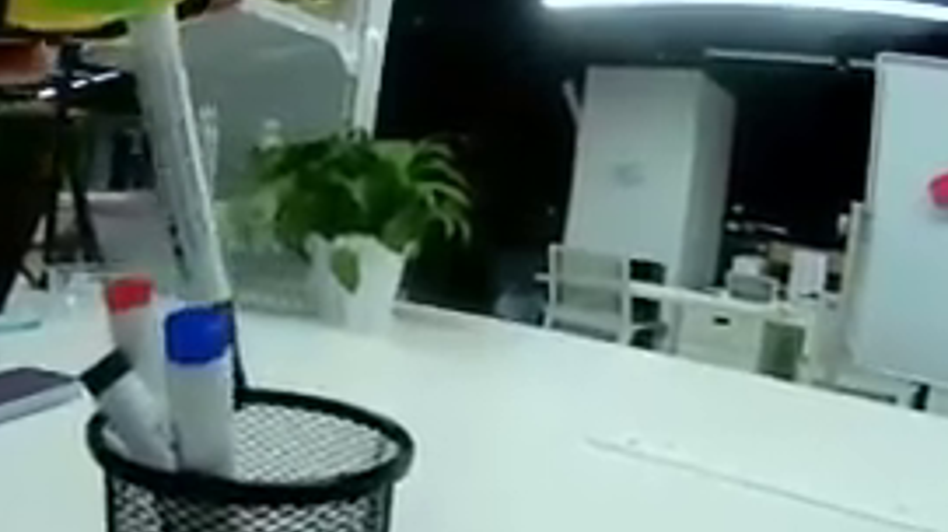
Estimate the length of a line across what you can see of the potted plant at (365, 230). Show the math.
Real span ~ 30.7 cm
Edges: (281, 243), (468, 215)
Span in the image = sqrt((468 - 281)**2 + (243 - 215)**2) = 189 px
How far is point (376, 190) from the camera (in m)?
1.033
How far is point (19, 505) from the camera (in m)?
0.326
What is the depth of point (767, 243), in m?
5.724
